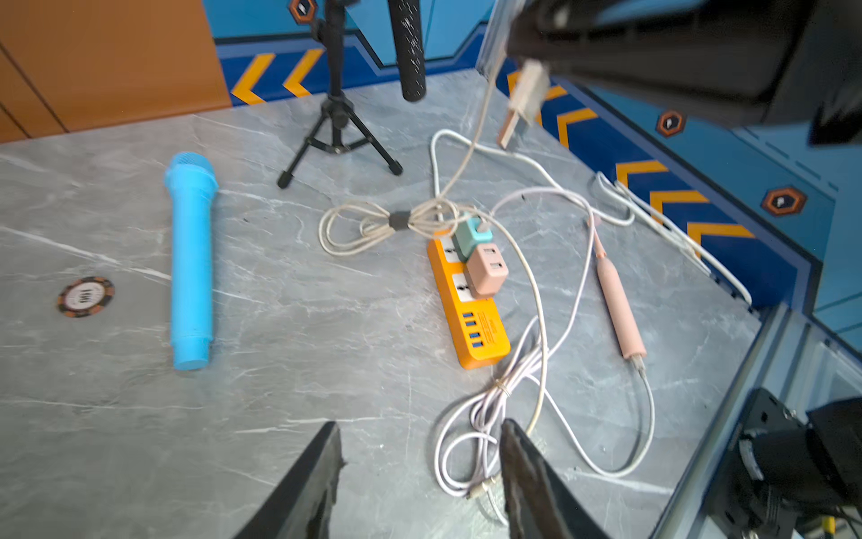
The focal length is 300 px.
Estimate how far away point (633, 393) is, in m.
0.357
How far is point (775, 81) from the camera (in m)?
0.066
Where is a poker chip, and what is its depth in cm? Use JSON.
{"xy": [86, 297], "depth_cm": 28.4}
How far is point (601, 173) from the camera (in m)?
0.611
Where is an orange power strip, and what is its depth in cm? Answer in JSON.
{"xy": [483, 335], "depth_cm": 32.1}
